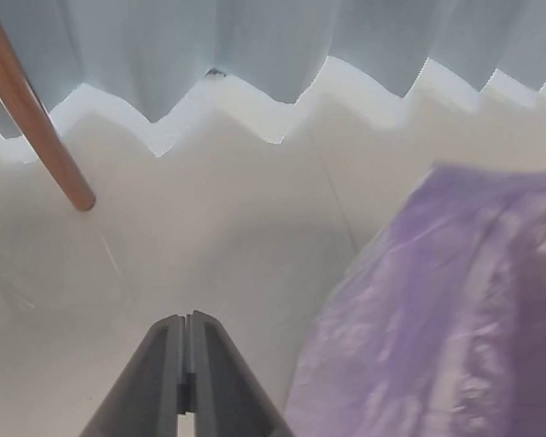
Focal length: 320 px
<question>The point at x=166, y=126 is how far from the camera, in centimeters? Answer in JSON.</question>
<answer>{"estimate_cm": 40.6}</answer>
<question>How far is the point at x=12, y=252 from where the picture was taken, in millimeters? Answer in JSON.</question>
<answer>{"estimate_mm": 282}</answer>
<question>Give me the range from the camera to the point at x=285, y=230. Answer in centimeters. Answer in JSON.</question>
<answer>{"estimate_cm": 36.9}</answer>
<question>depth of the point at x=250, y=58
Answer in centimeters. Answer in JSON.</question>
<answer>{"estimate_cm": 37.7}</answer>
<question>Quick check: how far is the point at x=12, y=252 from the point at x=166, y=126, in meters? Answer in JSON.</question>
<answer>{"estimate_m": 0.259}</answer>
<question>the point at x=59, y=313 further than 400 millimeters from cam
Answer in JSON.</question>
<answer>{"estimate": false}</answer>
